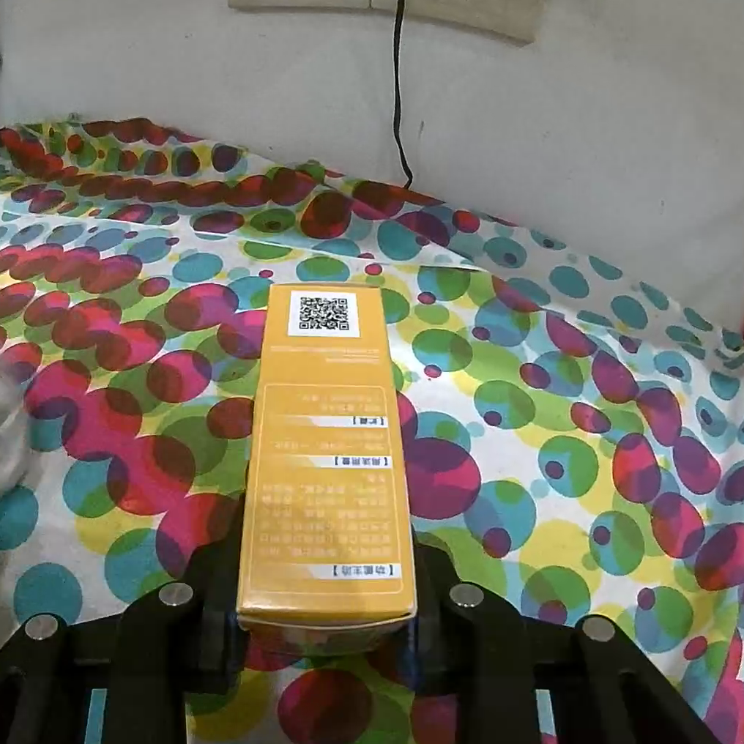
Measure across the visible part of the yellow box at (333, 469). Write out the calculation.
Real span ≈ 2.9 cm
Edge pixels: (249, 468), (405, 470)
Span in the image = sqrt((405 - 249)^2 + (470 - 468)^2) = 156 px
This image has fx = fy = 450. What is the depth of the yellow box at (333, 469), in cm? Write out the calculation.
Depth = focal length * real span / span in the image = 450 * 2.9 / 156 = 8.4 cm
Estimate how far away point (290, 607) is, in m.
0.067
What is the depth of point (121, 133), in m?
0.271
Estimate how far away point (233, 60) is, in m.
0.214
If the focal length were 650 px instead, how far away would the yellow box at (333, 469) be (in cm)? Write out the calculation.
Depth = focal length * real span / span in the image = 650 * 2.9 / 156 = 12.1 cm
